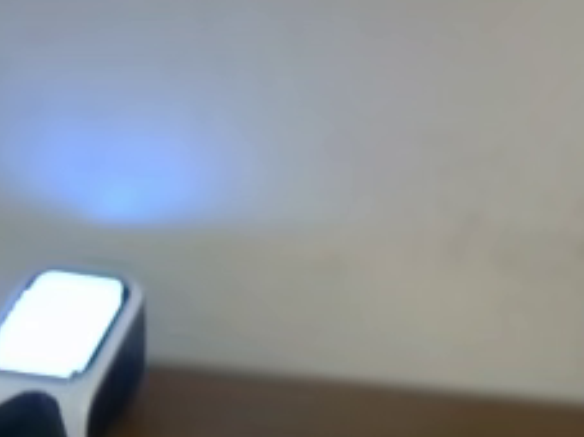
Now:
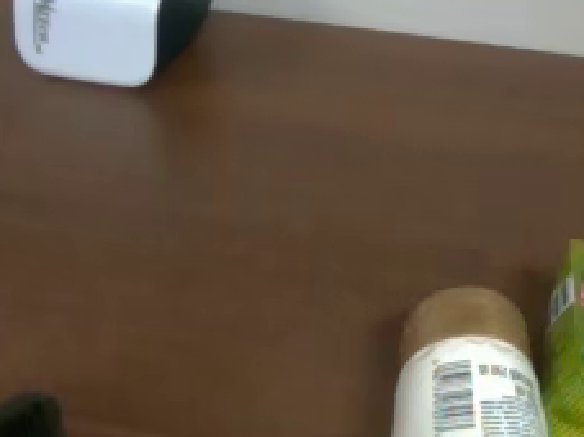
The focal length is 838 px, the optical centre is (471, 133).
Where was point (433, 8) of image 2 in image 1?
[360, 356]
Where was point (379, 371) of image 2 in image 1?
out of view
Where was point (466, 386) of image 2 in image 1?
out of view
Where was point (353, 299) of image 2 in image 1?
out of view
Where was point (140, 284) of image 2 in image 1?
out of view
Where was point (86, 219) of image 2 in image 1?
out of view
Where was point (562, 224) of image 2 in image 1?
out of view
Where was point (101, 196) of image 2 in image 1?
out of view
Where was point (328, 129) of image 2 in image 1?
out of view
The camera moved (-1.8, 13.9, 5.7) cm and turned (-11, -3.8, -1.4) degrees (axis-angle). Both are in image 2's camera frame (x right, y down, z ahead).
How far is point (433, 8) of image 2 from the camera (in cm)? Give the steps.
Match in image 1: (360, 356)
Lens distortion: small
Corrected for the turn = (360, 356) rotated by (11, 3.8, 1.4) degrees = (416, 187)
Disparity in y = 187 - 8 = 179 px
Pixels from centre = 187 - 133 = 54 px
Depth = (focal length * move down - pixels from centre * move ahead) / disparity = (838 * 13.9 - 54 * 5.7) / 179 = (11648.2 - 307.8) / 179 = 11340.4 / 179 = 63.4 cm
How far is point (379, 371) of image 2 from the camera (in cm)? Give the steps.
Match in image 1: out of view, so can't triangulate
Estimated depth: about 33.7 cm
